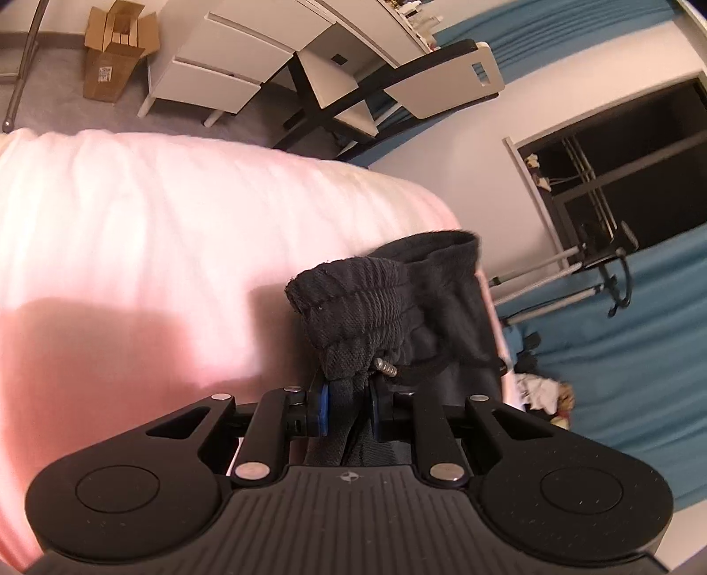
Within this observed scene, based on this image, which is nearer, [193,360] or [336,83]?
[193,360]

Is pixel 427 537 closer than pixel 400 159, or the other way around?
pixel 427 537

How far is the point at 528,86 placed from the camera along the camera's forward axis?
1.21 meters

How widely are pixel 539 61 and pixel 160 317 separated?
1770mm

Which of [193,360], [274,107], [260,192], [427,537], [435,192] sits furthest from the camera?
[435,192]

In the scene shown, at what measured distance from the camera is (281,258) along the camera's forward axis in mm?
227

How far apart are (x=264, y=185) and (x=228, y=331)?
0.426 feet

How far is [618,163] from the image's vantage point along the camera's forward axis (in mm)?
1148

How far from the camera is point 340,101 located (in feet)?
2.79

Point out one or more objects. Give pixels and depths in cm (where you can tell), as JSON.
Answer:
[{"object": "pale pink bed cover", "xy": [146, 248], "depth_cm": 14.8}, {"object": "black knit trousers", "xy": [367, 319]}]

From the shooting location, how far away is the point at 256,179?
242 millimetres

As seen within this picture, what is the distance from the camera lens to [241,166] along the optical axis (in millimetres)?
237

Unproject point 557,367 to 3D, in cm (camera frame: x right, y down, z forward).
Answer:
(103.1, 34.6, 137.2)

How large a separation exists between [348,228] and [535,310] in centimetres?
109.4

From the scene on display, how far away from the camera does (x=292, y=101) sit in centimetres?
147.0

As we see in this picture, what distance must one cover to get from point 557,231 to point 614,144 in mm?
612

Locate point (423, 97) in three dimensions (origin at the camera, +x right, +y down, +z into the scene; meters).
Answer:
(0.231, -0.615, 0.874)

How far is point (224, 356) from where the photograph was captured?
0.17 m
